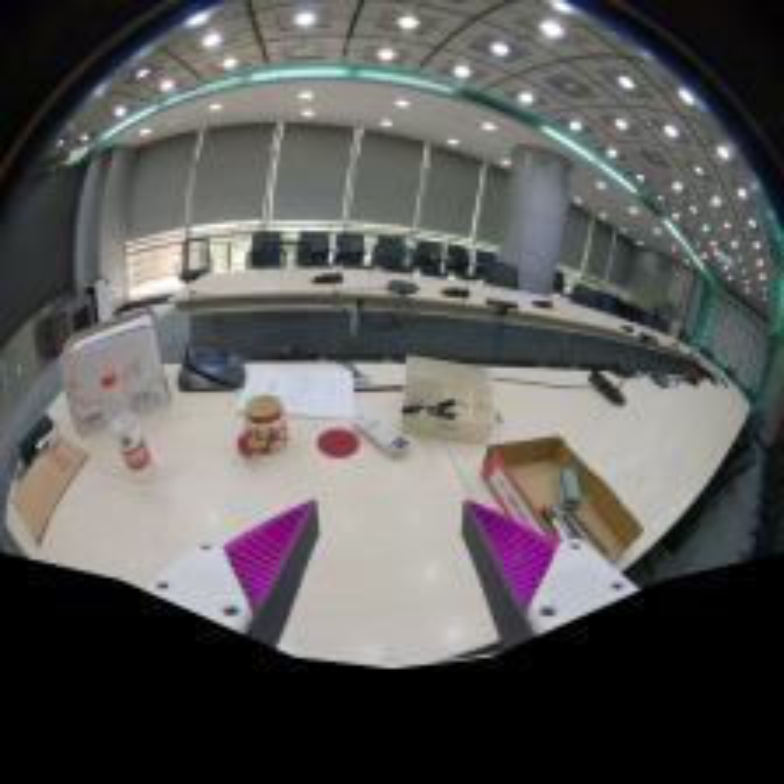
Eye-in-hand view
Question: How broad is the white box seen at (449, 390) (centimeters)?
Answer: 22.6 centimeters

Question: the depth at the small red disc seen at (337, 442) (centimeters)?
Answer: 63.7 centimeters

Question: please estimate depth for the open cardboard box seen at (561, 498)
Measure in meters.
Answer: 0.544 meters

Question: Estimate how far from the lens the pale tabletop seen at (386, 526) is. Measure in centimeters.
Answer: 47.7 centimeters

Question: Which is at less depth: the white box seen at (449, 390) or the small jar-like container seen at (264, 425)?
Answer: The small jar-like container

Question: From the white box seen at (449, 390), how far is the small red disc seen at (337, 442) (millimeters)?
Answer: 297 millimeters

